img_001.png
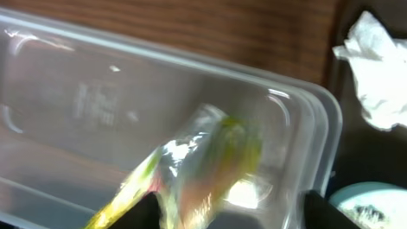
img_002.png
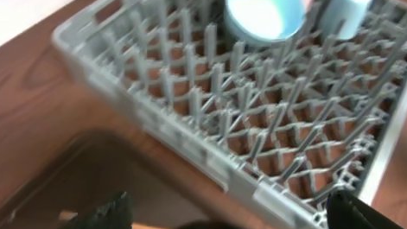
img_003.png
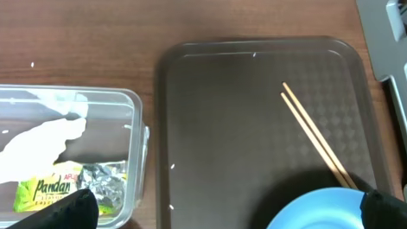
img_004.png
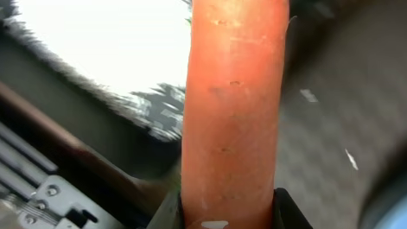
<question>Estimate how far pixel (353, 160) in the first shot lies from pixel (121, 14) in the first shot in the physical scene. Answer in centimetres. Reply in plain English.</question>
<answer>About 24.7 centimetres, straight-line.</answer>
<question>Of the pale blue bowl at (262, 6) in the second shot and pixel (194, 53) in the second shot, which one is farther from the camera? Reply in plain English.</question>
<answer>Farther: pixel (194, 53) in the second shot</answer>
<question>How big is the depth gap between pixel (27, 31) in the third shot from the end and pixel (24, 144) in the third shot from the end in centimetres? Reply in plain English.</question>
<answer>Something like 10.8 centimetres.</answer>
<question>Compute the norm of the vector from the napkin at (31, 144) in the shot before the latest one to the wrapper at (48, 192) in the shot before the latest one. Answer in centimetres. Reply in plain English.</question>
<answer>About 6.0 centimetres.</answer>
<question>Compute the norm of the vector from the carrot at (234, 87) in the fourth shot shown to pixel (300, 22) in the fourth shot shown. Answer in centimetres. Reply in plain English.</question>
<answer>The distance is about 12.9 centimetres.</answer>
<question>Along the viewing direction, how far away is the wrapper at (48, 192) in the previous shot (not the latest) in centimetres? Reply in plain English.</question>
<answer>35.1 centimetres from the camera.</answer>
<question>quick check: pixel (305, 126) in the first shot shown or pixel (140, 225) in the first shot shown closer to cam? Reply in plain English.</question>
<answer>pixel (140, 225) in the first shot shown</answer>
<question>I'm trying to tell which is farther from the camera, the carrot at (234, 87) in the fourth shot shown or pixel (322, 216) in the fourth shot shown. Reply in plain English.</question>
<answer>Pixel (322, 216) in the fourth shot shown is farther.</answer>
